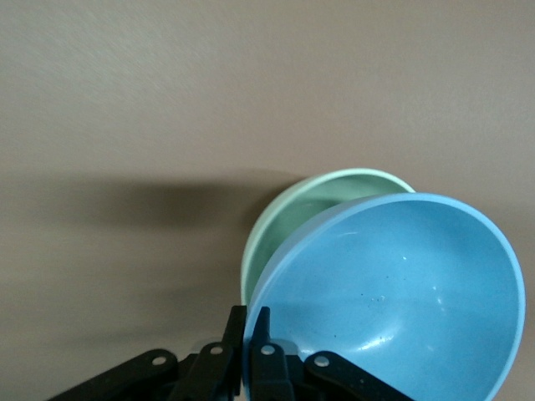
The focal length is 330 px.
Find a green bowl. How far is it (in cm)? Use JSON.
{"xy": [288, 213], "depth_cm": 21.4}
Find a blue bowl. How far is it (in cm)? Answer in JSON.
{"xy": [401, 291], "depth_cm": 16.1}
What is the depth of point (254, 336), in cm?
13.1
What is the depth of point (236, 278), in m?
0.240
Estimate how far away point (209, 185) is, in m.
0.217
